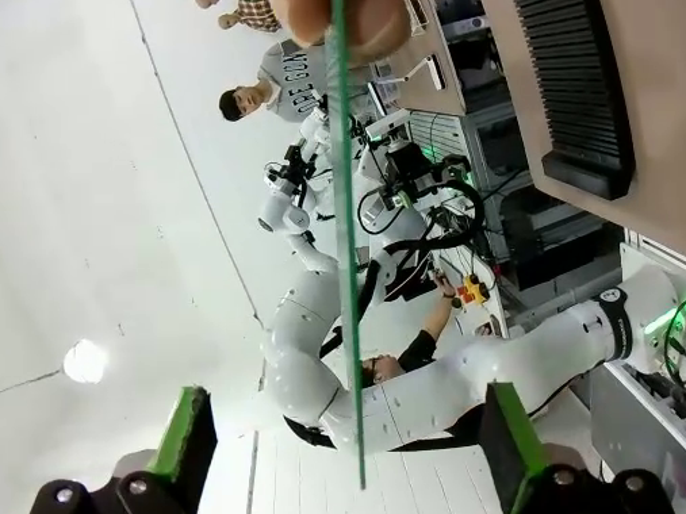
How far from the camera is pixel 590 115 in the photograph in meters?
0.55

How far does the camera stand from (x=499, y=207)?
1813 mm

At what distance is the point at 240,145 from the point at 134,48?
1.59m

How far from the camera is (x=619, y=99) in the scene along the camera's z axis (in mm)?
493

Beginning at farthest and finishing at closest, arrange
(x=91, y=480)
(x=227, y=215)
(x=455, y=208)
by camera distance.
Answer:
(x=227, y=215)
(x=91, y=480)
(x=455, y=208)

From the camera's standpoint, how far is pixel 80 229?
500.0cm

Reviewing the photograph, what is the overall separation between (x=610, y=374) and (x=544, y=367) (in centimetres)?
39.9

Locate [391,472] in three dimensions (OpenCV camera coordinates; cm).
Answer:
(36.7, 159.8, 337.0)

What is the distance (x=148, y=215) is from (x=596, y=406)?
4.99 m

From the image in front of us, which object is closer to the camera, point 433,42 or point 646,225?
point 646,225

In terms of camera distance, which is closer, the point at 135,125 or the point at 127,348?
the point at 135,125

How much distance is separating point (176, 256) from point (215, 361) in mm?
1421

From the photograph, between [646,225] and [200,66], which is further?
[200,66]

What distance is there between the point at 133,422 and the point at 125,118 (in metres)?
3.39

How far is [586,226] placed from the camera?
1944 mm

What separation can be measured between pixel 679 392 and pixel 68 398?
6.97 m

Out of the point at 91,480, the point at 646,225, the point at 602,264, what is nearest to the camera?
the point at 646,225

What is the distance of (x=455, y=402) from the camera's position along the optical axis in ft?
2.45

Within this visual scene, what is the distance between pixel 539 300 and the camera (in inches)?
87.19

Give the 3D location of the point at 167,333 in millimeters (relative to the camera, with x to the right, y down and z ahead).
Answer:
(-2123, 926, 5593)

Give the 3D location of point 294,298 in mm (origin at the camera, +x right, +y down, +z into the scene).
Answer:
(-85, 72, 852)

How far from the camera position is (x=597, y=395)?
107.1 centimetres

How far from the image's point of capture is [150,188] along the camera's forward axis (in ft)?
16.53
